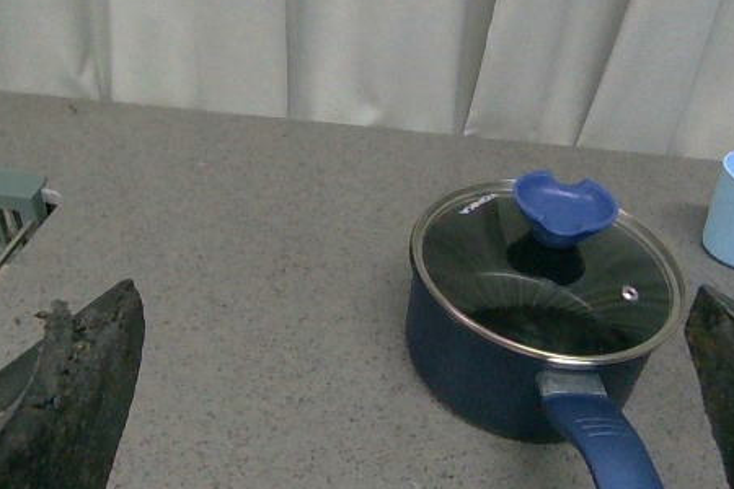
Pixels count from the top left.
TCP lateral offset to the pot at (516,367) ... 8.3 centimeters to the right.
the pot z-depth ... 36.2 centimeters.
